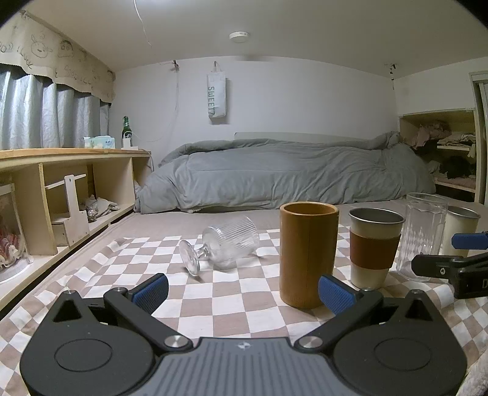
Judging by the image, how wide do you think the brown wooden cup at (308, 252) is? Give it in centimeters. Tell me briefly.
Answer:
6.6 cm wide.
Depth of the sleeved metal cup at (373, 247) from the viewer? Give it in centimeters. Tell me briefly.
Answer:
Approximately 25.4 cm.
